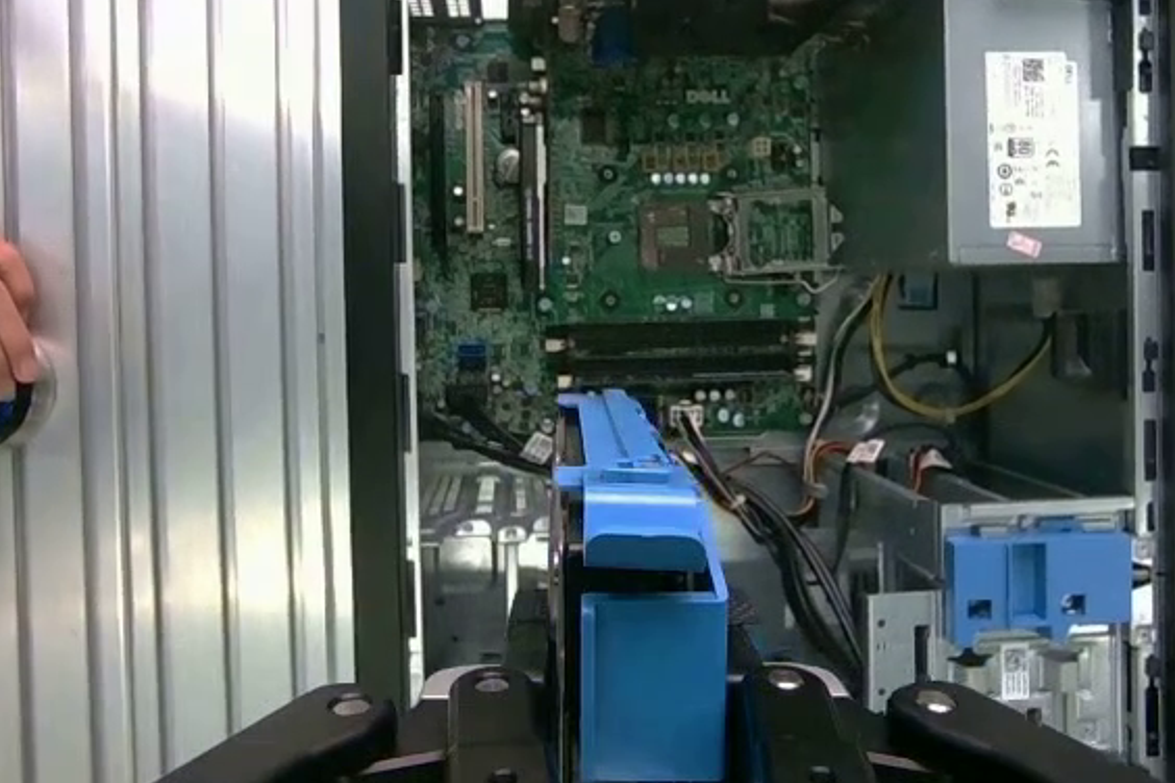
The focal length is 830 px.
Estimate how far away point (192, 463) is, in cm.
49.3
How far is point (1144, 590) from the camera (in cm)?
35.9
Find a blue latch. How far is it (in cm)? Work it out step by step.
Location: (651, 644)
Edge pixels: (585, 593), (724, 581)
Size in pixels = √((724 − 585)² + (593 − 581)²) = 140 px
Actual size ≈ 2.0 cm
Distance = focal length × actual size / size in pixels = 830 × 2.0 / 140 = 11.9 cm
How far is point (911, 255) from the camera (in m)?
0.394
